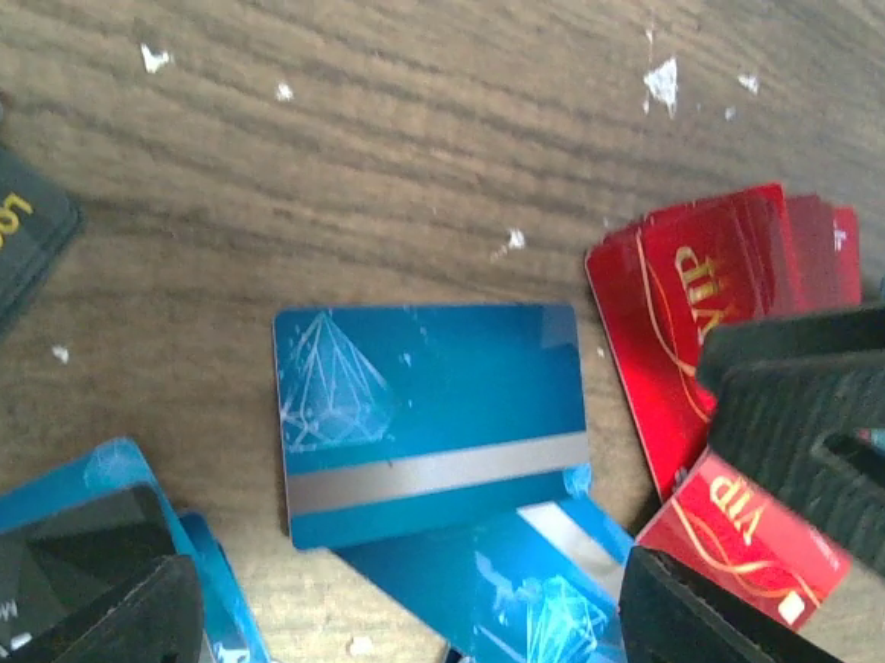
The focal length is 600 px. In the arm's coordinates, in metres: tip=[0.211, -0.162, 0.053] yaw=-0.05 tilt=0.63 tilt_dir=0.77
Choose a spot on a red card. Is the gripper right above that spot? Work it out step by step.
Red card: pixel (722, 525)
Going straight down, the gripper lands at: (326, 528)
Gap right in the image ≈ 0.126 m
Gap up in the image ≈ -0.014 m
Image right, in the arm's axes = (cos(yaw), sin(yaw)) = (cos(-0.05), sin(-0.05)) = (0.999, -0.050)
Image up, in the arm's axes = (-sin(yaw), cos(yaw)) = (0.050, 0.999)
Move = gap right · image right + gap up · image up = 0.126 · (0.999, -0.050) + (-0.014) · (0.050, 0.999) = (0.125, -0.020) m
Goal = tip + move = (0.211, -0.162) + (0.125, -0.020) = (0.336, -0.182) m
Length of the move = √(0.125² + (-0.020)²) = 0.127 m
Lined up (within 0.02 m)? 0.127 ≥ 0.02, so no
